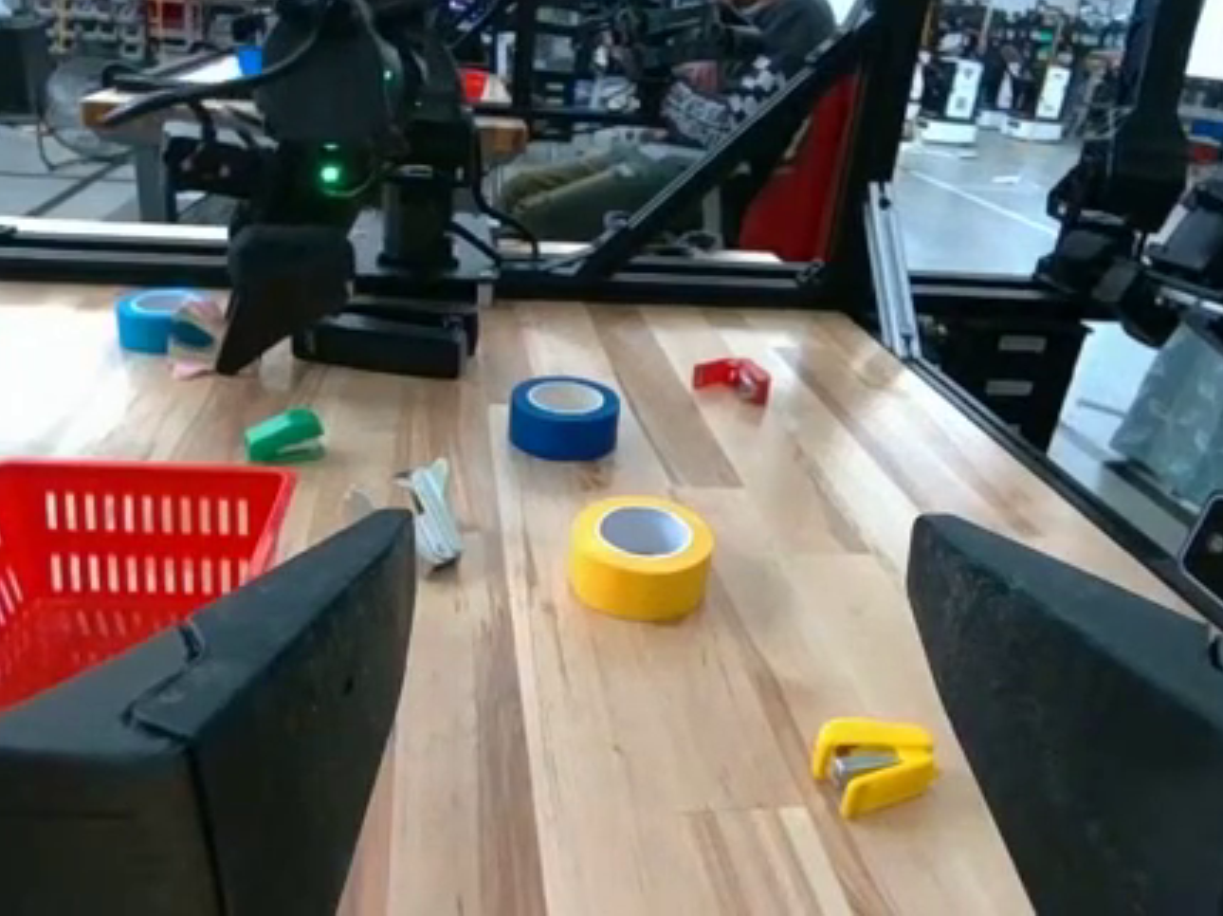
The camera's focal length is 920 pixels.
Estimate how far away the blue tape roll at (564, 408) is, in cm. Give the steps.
Physical size ≈ 6.1 cm
Edge pixels: (510, 418), (618, 418)
Apparent size = 618 - 510 = 108 px
Depth = focal length · physical size / apparent size = 920 · 6.1 / 108 = 52.0 cm
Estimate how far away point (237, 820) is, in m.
0.064
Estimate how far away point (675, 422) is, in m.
0.576
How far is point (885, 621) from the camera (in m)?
0.401
